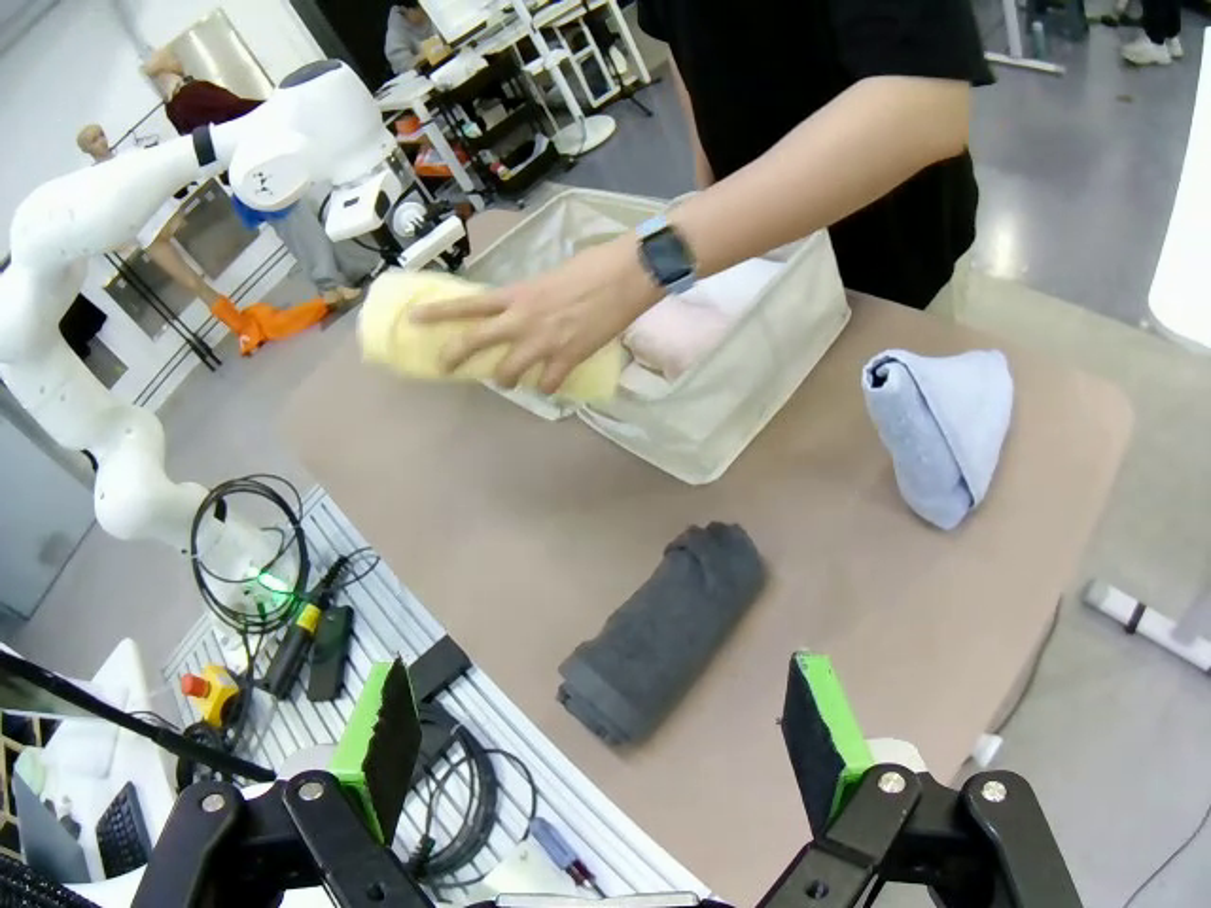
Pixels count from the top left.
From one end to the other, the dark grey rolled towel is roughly 20.9 cm.
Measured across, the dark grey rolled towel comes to 8.5 cm.
